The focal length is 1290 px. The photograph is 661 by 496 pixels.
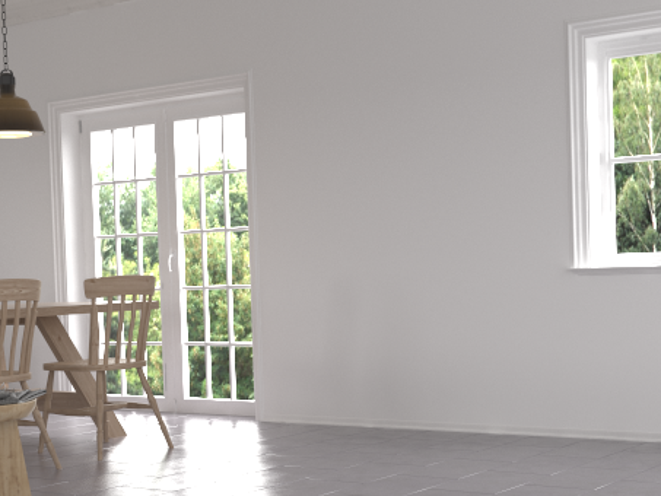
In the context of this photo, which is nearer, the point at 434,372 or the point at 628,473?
the point at 628,473

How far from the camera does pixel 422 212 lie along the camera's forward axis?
23.2 ft

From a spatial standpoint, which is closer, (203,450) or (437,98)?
(203,450)

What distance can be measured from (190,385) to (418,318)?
1908mm

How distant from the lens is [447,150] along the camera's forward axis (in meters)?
6.97

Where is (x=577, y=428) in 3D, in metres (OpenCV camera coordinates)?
(1.25, 0.91, 6.55)

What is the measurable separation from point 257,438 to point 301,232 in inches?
50.8

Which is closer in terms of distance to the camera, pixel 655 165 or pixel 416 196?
pixel 655 165

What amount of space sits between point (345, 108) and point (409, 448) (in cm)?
206

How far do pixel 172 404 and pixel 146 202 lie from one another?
1342mm

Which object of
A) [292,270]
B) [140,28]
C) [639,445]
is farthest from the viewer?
[140,28]

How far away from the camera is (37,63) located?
876 cm

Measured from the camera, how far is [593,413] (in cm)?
650

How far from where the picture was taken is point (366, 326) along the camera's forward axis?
286 inches

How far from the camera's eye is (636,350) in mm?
6372

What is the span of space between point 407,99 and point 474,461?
2186 millimetres

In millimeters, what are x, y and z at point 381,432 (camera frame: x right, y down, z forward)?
(277, 1003, 6993)

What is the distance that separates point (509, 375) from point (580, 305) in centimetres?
54

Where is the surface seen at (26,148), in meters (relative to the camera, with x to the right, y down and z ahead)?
(-2.07, -0.68, 8.83)

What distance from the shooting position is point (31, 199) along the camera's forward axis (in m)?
8.81

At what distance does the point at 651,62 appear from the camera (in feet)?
21.5

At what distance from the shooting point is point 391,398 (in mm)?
7173

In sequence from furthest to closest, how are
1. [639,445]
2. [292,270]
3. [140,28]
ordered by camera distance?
[140,28]
[292,270]
[639,445]
